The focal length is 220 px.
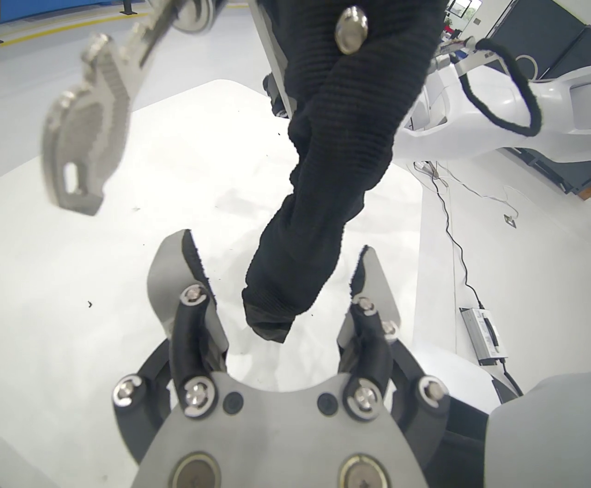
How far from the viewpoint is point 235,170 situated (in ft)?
1.266

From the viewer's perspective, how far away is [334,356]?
255mm

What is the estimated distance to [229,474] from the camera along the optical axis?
0.147 feet

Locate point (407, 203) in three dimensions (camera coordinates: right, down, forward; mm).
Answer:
(272, -97, 477)

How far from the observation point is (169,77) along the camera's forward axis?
5.544 ft

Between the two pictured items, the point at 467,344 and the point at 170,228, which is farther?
the point at 467,344

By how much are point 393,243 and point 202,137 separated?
0.404 metres

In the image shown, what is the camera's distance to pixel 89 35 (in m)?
1.715

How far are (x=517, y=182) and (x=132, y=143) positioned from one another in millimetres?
3908

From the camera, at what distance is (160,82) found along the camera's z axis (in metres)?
1.616

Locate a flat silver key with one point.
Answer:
[84, 138]

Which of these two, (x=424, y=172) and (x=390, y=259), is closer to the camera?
(x=390, y=259)

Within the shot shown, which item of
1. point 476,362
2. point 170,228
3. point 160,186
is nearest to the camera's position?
point 170,228

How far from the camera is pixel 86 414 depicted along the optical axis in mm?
171

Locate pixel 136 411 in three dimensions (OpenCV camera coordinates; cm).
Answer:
(-4.4, 4.9, 6.2)

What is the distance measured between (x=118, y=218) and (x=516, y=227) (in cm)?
287.8

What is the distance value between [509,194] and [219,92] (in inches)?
125.03

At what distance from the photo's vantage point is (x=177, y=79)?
1.705 meters
